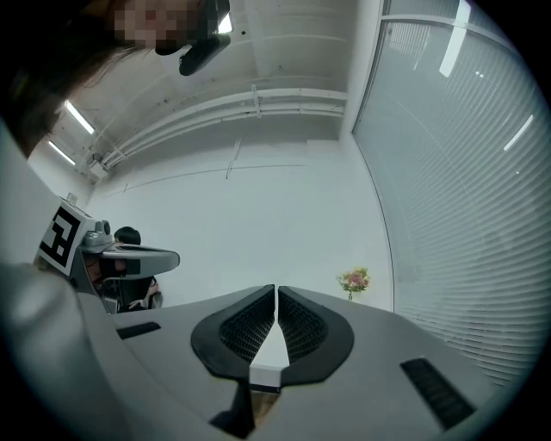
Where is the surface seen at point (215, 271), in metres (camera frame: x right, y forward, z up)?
(-0.503, 0.966, -0.420)

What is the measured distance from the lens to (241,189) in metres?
1.224

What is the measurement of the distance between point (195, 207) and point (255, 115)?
1.197 m

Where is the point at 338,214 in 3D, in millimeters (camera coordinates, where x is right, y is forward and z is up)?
(539, 1073, 56)

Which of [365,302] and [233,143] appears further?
[233,143]

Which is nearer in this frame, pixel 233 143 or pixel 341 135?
pixel 341 135

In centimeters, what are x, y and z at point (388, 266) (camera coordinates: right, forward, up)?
(69.2, 63.4, -28.6)

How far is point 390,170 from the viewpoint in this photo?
0.657 meters

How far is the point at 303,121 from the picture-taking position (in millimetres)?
1608

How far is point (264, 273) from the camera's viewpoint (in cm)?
94.6

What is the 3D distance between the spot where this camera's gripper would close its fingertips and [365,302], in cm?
82.2

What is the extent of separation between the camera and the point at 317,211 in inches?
43.09

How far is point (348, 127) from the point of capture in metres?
1.115

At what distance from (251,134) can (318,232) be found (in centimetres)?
151.1

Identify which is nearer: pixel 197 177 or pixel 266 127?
pixel 197 177

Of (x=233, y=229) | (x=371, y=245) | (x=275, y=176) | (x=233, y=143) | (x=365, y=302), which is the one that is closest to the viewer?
(x=365, y=302)

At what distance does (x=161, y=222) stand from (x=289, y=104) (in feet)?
6.260

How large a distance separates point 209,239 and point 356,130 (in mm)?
1714

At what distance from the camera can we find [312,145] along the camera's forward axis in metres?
1.401

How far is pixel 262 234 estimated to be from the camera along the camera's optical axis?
1054mm

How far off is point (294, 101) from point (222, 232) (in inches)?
60.84

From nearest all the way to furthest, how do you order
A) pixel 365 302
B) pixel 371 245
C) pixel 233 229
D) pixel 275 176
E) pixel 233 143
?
pixel 365 302 → pixel 371 245 → pixel 233 229 → pixel 275 176 → pixel 233 143

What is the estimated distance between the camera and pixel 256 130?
61.87 inches

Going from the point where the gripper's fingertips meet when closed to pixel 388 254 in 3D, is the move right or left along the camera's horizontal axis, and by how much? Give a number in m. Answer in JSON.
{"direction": "right", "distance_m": 0.705}

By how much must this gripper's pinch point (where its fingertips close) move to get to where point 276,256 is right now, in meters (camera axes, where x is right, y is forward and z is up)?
(0.005, 0.880, -0.225)

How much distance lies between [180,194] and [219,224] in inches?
27.10

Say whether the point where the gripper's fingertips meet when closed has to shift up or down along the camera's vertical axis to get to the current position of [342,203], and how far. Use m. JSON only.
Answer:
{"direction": "up", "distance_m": 0.206}
